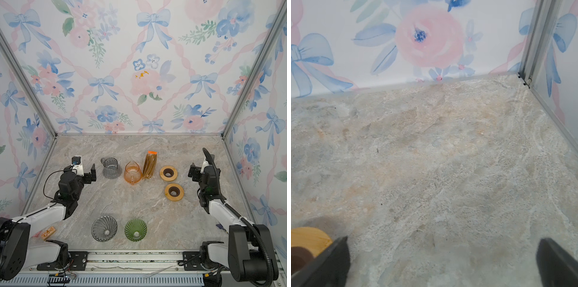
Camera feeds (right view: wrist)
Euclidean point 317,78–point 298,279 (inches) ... 18
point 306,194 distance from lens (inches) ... 12
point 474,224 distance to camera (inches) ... 10
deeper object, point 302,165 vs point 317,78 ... point 317,78
